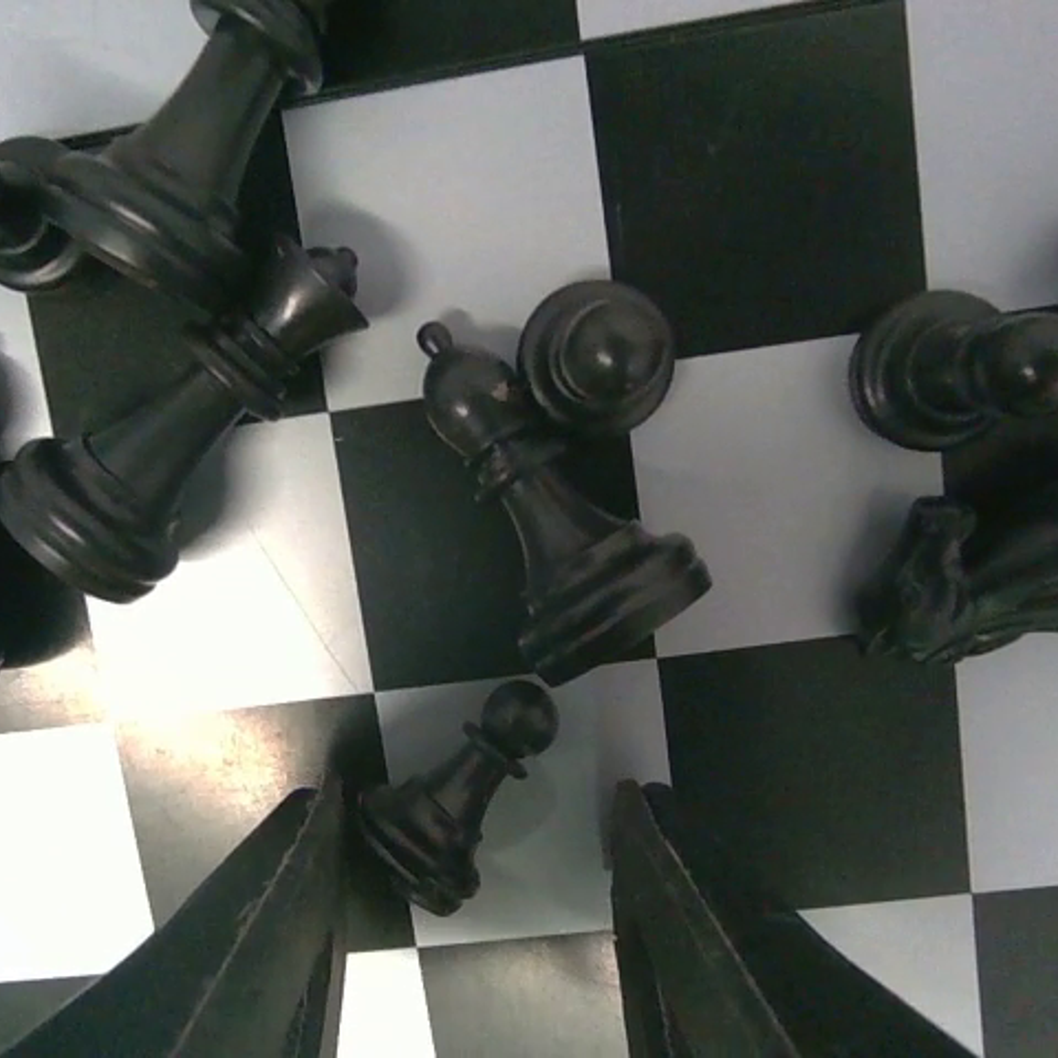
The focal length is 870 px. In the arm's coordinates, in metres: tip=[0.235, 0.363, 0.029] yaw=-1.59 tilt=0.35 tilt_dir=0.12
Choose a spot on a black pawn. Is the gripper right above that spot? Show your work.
Black pawn: pixel (422, 825)
Where the gripper would land: (479, 831)
Gap right in the picture: about -0.005 m
Gap up in the picture: about 0.002 m
Picture right, in the arm's axes = (cos(yaw), sin(yaw)) = (cos(-1.59), sin(-1.59)) = (-0.019, -1.000)
Picture up, in the arm's axes = (-sin(yaw), cos(yaw)) = (1.000, -0.019)
Move = gap right * picture right + gap up * picture up = -0.005 * (-0.019, -1.000) + 0.002 * (1.000, -0.019) = (0.002, 0.005) m
Goal = tip + move = (0.235, 0.363) + (0.002, 0.005) = (0.237, 0.368) m
Distance to move = sqrt(0.002^2 + 0.005^2) = 0.005 m
Lined up (within 0.02 m)? 0.005 < 0.02, so yes
